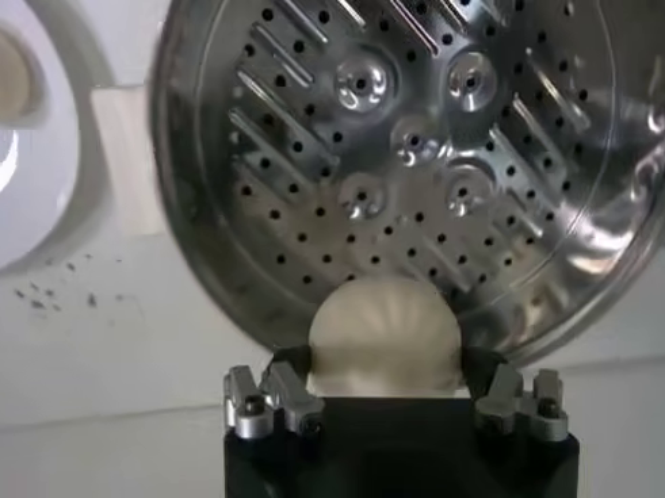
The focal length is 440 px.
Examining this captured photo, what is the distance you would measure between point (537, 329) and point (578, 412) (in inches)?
11.48

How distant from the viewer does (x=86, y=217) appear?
0.46 metres

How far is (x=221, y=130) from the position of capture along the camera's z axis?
289 mm

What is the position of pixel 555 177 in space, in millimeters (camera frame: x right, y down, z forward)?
(162, -52, 310)

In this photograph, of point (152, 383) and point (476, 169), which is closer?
point (476, 169)

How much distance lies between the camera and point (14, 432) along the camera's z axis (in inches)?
20.98

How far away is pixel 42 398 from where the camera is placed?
0.54 meters

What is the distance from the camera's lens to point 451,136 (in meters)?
0.30

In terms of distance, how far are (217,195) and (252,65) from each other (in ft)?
0.28

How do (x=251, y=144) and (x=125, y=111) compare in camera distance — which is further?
(x=251, y=144)

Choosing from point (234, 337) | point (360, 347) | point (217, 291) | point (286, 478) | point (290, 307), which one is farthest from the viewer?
point (234, 337)

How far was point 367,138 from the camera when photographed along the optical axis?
0.970ft

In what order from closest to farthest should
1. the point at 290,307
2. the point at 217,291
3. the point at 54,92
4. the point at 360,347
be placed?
the point at 360,347 < the point at 217,291 < the point at 290,307 < the point at 54,92

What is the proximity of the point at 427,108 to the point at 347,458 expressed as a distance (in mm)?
228

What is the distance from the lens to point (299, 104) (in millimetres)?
287

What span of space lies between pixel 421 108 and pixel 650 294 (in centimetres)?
44.3

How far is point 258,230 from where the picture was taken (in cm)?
31.7

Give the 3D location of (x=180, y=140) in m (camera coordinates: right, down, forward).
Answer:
(-0.084, -0.061, 0.255)

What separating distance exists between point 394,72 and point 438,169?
0.07 m

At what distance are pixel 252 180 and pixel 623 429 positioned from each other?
0.48 m

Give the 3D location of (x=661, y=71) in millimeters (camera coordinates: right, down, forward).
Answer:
(194, -105, 246)

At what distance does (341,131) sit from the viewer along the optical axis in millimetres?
294
